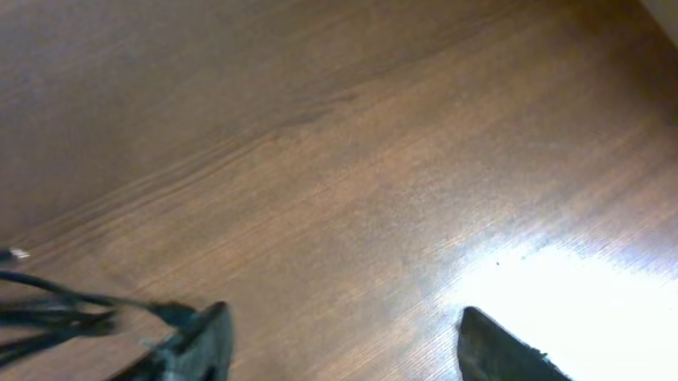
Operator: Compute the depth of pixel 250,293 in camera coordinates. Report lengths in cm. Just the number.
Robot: 37.0
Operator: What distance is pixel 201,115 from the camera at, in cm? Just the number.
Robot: 40.1
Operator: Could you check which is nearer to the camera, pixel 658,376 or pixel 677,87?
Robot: pixel 658,376
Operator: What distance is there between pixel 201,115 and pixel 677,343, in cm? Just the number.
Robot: 55.0
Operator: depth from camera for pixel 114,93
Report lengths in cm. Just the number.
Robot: 40.2
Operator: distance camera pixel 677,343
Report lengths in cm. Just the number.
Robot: 37.8
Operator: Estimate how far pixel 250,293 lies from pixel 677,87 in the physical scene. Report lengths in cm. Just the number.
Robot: 53.9
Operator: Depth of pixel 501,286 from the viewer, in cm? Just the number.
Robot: 38.1
